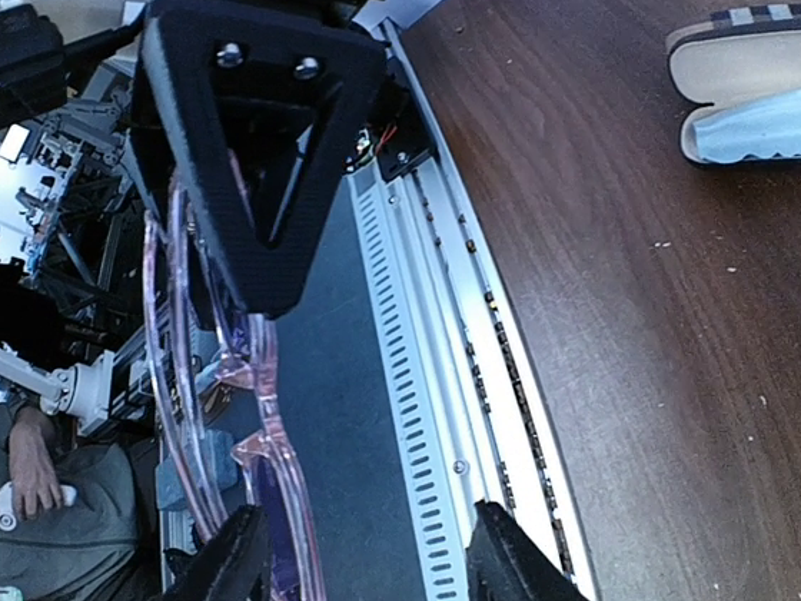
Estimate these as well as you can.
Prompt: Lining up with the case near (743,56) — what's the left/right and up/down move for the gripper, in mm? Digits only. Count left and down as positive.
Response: -245, -121

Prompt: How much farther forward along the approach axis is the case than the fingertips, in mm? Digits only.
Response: 199

